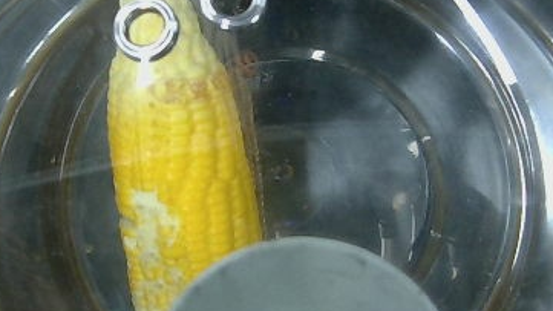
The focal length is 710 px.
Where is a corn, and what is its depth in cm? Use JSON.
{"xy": [183, 178], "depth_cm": 22.5}
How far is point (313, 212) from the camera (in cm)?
29.0
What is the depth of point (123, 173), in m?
0.23
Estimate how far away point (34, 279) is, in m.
0.23
